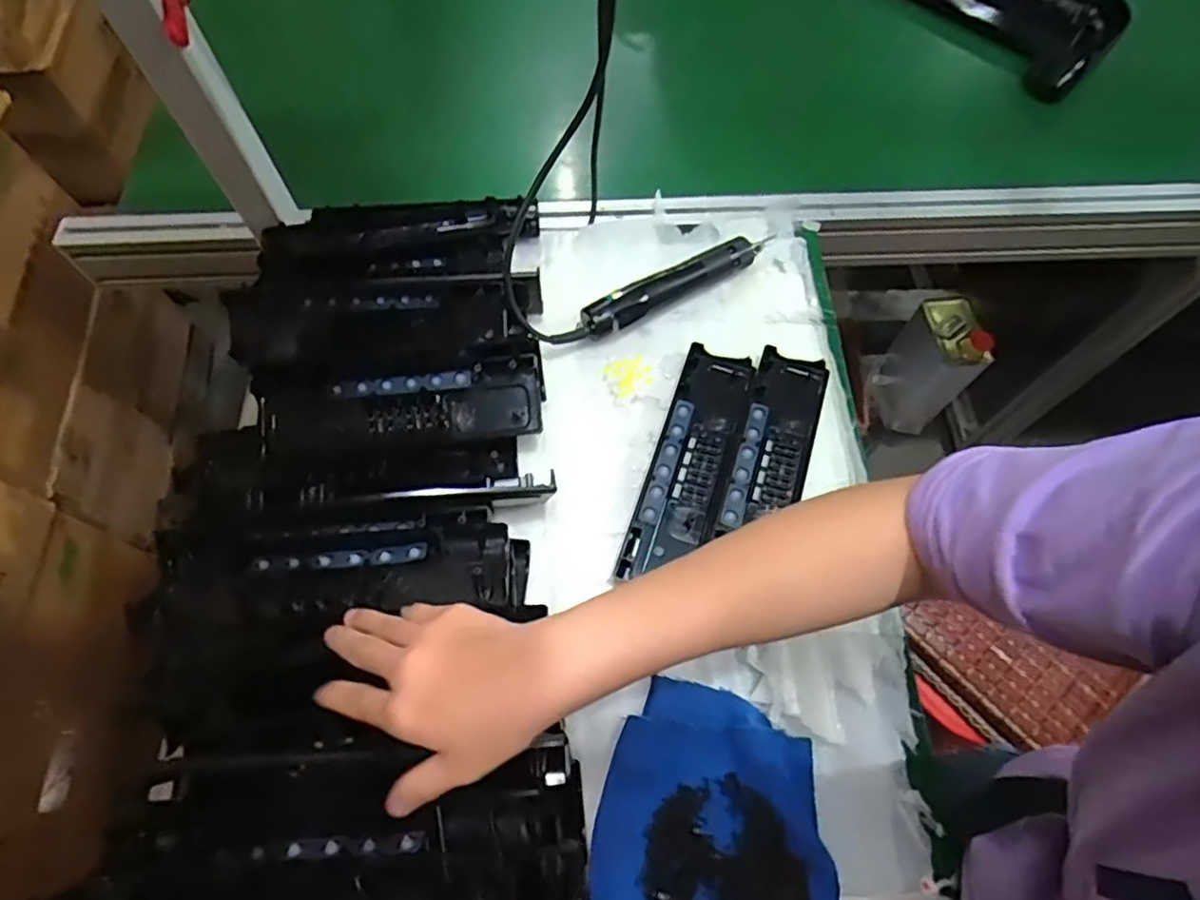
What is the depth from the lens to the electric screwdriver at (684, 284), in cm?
67.3
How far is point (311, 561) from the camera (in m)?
0.46
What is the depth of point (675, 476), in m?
0.59
